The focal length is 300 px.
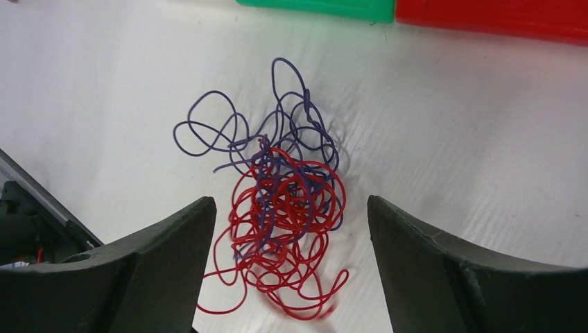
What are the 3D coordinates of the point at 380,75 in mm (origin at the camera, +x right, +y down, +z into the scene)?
(61, -64, 207)

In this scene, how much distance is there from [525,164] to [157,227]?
19.5 centimetres

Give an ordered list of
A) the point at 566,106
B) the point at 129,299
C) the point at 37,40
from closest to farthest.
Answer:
1. the point at 129,299
2. the point at 566,106
3. the point at 37,40

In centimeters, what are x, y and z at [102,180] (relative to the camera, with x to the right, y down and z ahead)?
(-22.1, 1.5, 34.6)

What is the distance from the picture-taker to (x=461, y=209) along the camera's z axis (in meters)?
0.19

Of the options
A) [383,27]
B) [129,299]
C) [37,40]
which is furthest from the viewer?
[37,40]

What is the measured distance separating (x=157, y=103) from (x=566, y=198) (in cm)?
33.2

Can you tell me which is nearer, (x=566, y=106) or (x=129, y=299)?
(x=129, y=299)

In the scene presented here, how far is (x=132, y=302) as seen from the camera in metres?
0.07

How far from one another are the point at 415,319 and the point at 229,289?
0.682ft

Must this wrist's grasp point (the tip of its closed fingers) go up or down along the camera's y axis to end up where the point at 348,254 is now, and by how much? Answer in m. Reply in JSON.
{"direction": "down", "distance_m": 0.047}

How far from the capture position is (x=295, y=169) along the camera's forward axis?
188mm

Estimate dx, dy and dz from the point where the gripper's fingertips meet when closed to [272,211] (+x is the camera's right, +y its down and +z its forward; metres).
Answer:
(-0.012, 0.012, 0.050)

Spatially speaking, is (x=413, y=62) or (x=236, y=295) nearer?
(x=413, y=62)

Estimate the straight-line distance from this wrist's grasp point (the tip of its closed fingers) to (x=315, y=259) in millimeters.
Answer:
93

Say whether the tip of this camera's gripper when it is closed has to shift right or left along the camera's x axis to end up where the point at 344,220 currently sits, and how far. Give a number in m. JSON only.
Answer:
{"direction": "right", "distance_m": 0.039}

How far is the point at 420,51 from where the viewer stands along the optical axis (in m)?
0.20

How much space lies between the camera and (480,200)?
0.595ft

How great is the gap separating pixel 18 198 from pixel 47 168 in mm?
65

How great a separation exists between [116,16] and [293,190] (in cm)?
30.1

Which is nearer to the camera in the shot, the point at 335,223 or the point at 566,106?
the point at 566,106

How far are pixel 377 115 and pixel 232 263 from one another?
174 millimetres

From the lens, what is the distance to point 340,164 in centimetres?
22.0

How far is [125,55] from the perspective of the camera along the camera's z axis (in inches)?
12.82

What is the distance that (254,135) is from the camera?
252 mm

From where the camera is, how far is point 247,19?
0.26 m

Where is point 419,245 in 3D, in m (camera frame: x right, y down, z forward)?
(0.038, 0.023, 0.088)
